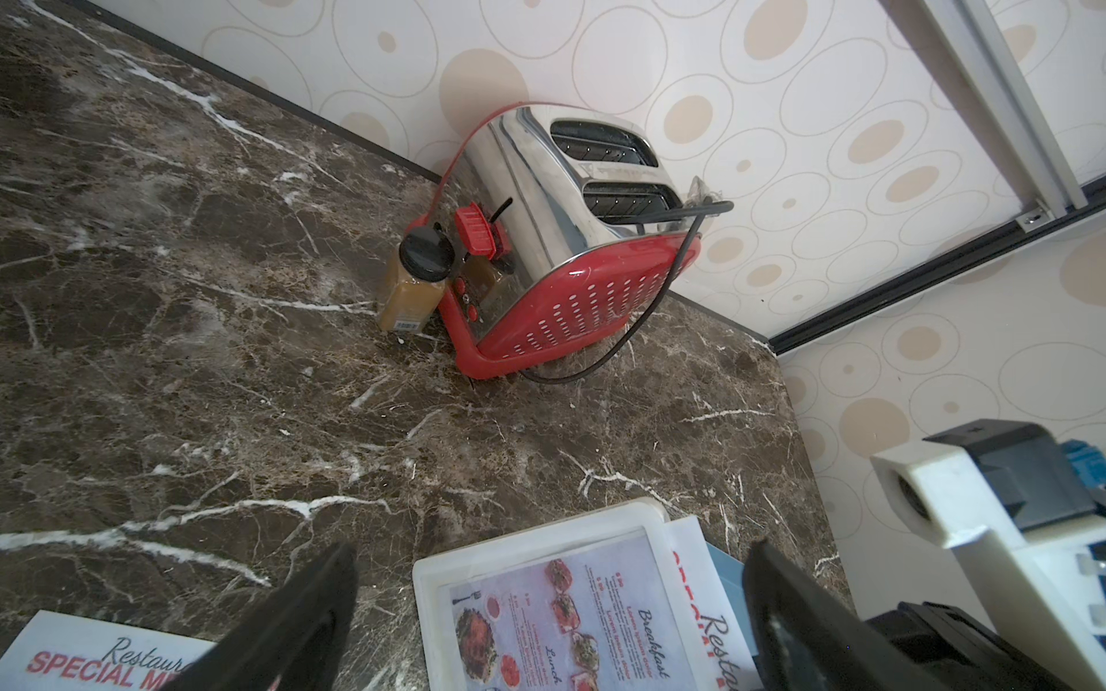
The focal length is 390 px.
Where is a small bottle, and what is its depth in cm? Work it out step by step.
Position in the image: (420, 262)
Endpoints: (387, 271), (444, 289)
Apparent span = √((444 − 387)² + (289 − 271)²) = 60 px
Physical span ≈ 4.9 cm
Depth = focal length × physical span / apparent span = 390 × 4.9 / 60 = 31.9 cm
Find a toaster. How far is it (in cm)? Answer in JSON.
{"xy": [555, 193], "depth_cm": 30.2}
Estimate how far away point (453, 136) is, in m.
0.49
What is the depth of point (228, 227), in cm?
34.0
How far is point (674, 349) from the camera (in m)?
0.63
